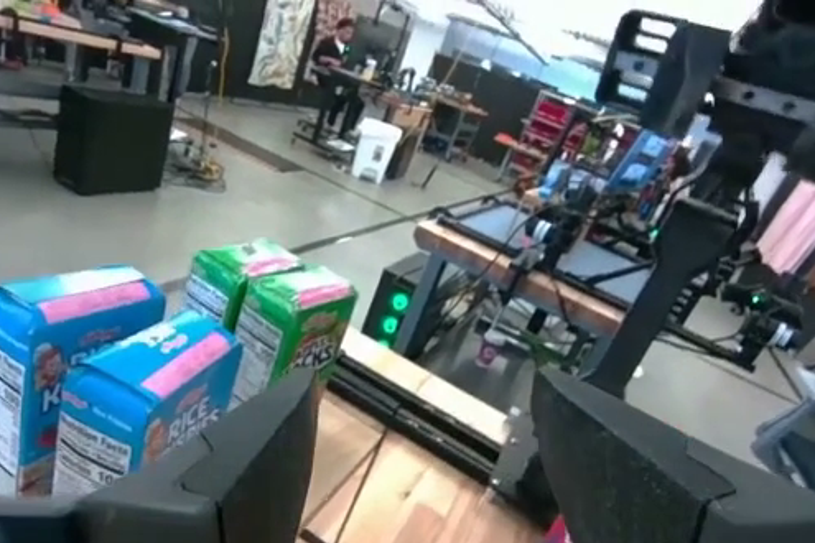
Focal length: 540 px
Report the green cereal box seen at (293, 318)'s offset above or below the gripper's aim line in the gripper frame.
0.066 meters down

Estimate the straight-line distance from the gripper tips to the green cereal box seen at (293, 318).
0.226 meters

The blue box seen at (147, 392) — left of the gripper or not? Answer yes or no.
yes

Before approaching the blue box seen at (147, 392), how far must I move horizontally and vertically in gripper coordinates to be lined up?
0.104 meters left / 0.051 meters down

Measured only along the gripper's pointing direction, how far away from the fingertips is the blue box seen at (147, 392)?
0.089 meters

